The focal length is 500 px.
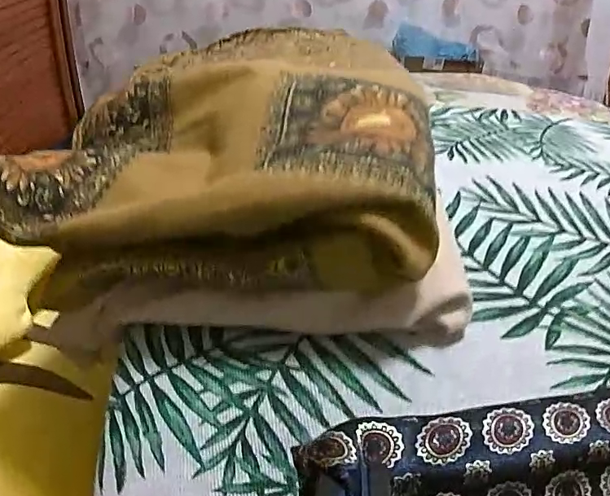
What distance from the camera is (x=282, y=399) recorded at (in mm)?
166

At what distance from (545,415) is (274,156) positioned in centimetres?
13.3

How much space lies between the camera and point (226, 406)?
0.542 feet

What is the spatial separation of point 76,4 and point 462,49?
5.148 ft

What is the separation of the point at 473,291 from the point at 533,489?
0.096 m

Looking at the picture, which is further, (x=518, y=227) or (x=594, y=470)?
(x=518, y=227)

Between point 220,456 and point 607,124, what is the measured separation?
41.2 centimetres

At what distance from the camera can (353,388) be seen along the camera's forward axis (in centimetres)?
16.5

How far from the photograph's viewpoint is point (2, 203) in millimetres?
185

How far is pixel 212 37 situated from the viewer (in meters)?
1.906

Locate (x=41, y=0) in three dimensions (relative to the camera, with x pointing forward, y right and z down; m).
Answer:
(0.889, -0.571, -0.566)

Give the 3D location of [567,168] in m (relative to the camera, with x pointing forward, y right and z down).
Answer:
(0.289, 0.164, -0.058)

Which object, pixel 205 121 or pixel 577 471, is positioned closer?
pixel 577 471

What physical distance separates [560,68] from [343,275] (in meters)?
2.251

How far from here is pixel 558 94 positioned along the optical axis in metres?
1.385

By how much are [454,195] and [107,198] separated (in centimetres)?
17.1

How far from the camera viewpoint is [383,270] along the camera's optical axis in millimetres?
169

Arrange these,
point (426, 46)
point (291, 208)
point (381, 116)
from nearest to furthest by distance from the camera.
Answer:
point (291, 208) < point (381, 116) < point (426, 46)

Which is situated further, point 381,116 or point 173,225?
point 381,116

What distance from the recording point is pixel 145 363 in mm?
182

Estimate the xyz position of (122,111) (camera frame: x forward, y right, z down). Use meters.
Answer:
(0.257, -0.099, -0.078)

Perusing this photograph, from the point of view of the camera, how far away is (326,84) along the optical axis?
0.766 feet

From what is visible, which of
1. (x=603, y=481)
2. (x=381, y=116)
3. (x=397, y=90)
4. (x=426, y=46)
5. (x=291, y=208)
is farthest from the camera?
(x=426, y=46)
